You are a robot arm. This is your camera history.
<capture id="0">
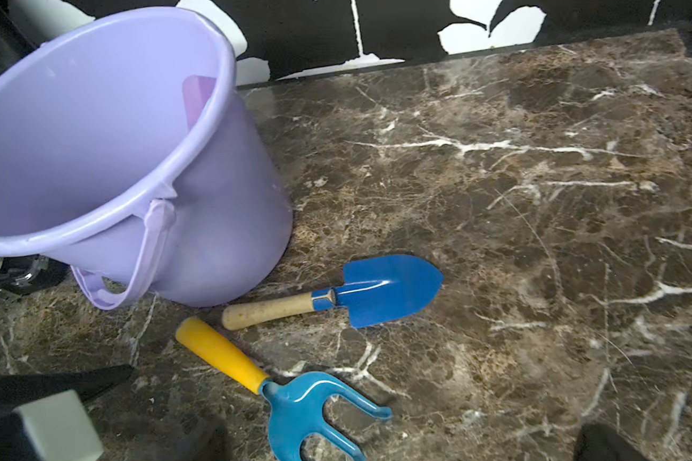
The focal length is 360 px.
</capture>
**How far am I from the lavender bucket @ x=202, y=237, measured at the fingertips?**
23.2 cm.

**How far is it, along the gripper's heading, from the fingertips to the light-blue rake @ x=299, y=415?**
14.2 cm.

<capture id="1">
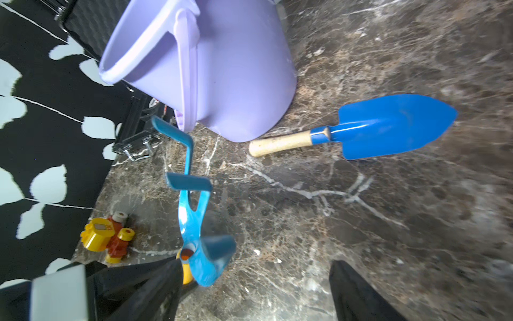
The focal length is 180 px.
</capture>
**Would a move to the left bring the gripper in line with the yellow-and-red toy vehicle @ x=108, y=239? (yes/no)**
Yes.

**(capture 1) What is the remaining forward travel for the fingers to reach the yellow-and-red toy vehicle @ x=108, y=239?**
19.2 cm.

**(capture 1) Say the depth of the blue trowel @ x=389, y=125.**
17.9 cm.

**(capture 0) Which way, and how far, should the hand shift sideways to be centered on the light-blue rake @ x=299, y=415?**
8.4 cm to the left.

